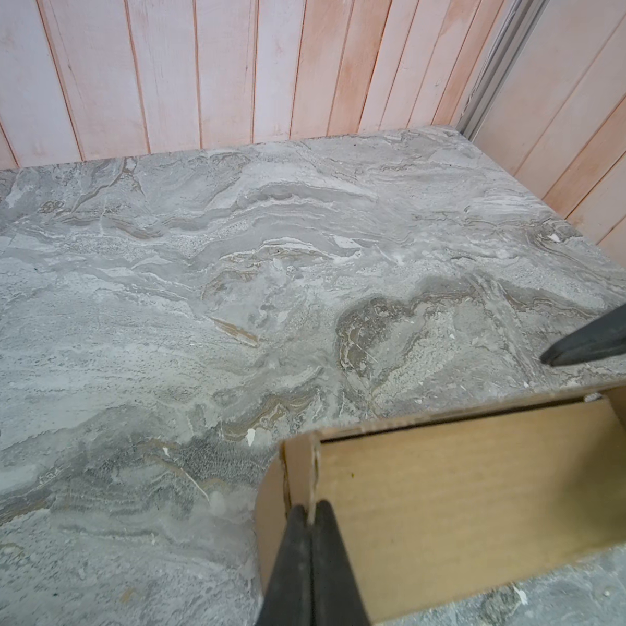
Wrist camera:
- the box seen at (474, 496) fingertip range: 7 cm
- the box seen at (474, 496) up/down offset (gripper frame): 2 cm down
